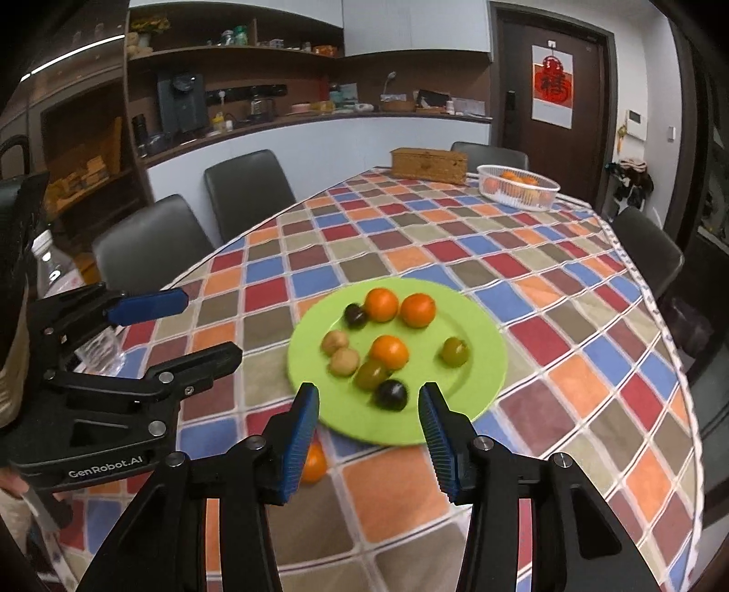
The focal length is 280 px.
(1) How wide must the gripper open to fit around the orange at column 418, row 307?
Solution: 0.039 metres
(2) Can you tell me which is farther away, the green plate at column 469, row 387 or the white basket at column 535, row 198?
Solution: the white basket
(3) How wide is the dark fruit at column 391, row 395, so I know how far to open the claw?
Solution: 0.028 metres
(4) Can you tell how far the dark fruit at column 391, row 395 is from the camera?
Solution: 0.223 metres
